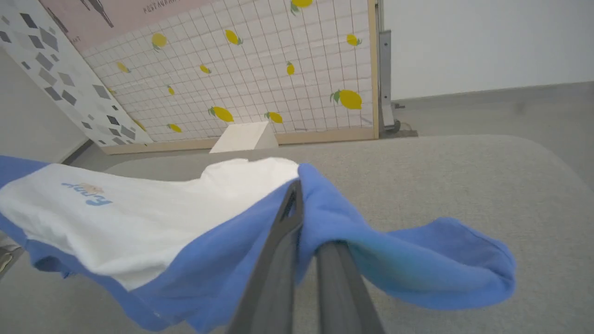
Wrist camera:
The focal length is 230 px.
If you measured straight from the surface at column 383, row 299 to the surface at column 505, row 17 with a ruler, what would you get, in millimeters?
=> About 1031mm.
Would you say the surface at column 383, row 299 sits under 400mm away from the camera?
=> Yes.
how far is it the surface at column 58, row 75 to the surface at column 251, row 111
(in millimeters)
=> About 1068mm.
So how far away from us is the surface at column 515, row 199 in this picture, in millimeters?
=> About 288mm.
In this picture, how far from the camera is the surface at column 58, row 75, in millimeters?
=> About 1129mm.
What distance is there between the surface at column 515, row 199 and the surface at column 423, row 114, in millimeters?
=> About 866mm.
